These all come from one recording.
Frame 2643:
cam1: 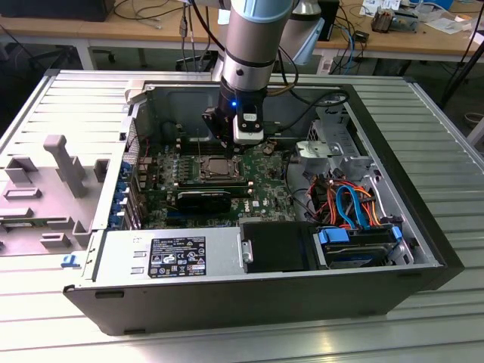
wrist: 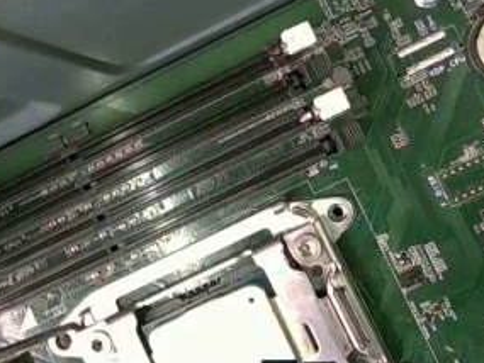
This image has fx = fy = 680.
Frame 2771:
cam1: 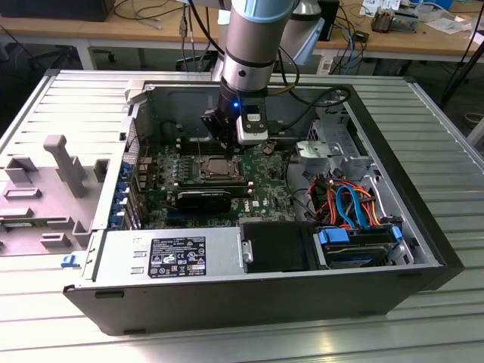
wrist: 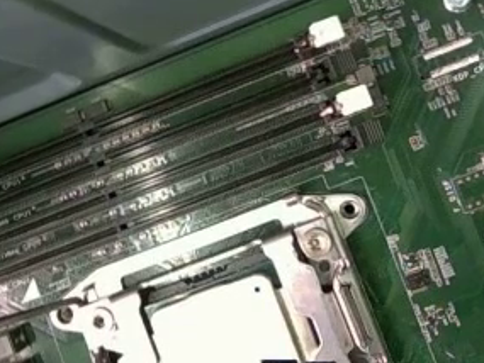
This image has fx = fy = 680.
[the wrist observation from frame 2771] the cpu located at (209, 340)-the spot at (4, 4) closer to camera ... the spot at (4, 4)
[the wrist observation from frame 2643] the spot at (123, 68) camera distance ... 7.6 inches
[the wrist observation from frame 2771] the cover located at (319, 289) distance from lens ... 7.8 inches
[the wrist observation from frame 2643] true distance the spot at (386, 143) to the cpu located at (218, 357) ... 3.1 inches
